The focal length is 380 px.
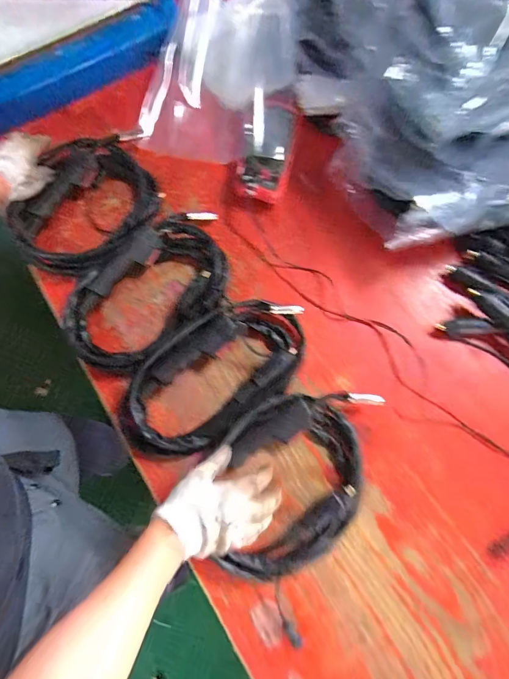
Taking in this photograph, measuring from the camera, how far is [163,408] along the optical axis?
0.652 metres

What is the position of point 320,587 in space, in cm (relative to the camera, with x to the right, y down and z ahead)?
(10.2, 38.1, 58.0)

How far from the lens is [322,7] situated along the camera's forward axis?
635 mm

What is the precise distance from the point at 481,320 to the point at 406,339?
0.140 meters

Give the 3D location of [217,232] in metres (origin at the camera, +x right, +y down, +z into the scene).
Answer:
(-0.071, -0.207, 0.732)

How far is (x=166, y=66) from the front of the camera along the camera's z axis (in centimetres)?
76.8

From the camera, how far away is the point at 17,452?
53.8 cm

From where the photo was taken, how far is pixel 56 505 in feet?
1.878

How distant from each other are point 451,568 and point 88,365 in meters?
0.669

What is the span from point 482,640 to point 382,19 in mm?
944

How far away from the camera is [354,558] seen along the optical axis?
595mm

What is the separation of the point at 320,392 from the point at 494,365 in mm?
323

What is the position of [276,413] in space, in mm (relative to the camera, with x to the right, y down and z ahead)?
(37, 122, 627)

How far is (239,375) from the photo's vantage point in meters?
0.652

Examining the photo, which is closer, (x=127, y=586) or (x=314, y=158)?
(x=127, y=586)

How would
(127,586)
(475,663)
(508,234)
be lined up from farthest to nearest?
(508,234) → (475,663) → (127,586)

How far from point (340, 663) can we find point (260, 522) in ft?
0.828

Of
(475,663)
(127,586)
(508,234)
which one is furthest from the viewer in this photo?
(508,234)

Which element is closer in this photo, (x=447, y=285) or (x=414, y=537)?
(x=414, y=537)

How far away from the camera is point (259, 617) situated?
57.1 cm

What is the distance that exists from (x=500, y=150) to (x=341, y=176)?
0.837 ft

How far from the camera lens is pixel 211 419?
24.89 inches
